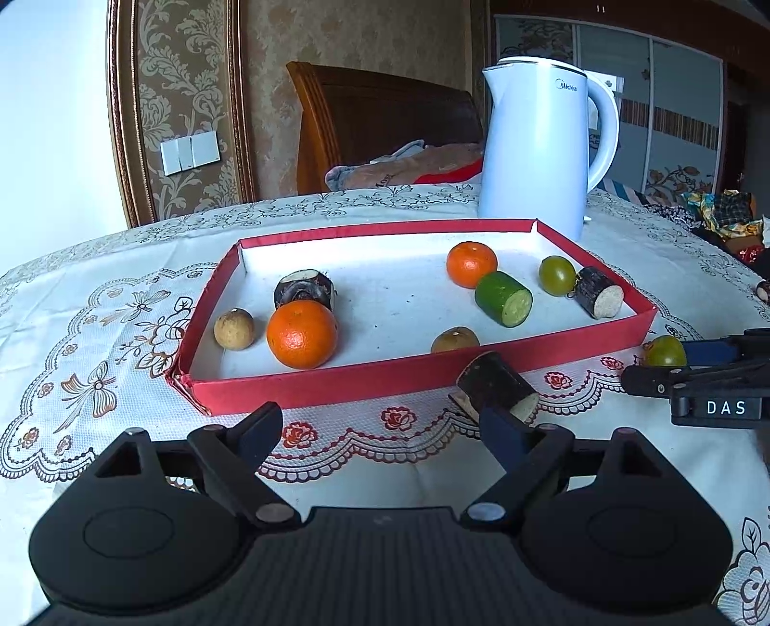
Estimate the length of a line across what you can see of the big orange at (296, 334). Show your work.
Physical span: about 4.2 cm
Edges: (265, 334), (337, 334)
Span in the image = 337 - 265 = 72 px
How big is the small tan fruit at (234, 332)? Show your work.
Physical span: about 2.7 cm
Edges: (234, 308), (234, 350)
Span in the image = 350 - 308 = 42 px
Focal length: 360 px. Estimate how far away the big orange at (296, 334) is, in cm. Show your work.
Depth = focal length * physical span / span in the image = 360 * 4.2 / 72 = 21.0 cm
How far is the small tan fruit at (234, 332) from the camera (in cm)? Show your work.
Depth = focal length * physical span / span in the image = 360 * 2.7 / 42 = 23.1 cm
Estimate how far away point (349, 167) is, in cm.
116.2
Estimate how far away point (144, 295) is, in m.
0.302
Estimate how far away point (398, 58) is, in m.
1.480
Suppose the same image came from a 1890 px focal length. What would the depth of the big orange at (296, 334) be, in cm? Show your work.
Depth = focal length * physical span / span in the image = 1890 * 4.2 / 72 = 110.2 cm
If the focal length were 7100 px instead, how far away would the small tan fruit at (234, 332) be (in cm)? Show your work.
Depth = focal length * physical span / span in the image = 7100 * 2.7 / 42 = 456.4 cm
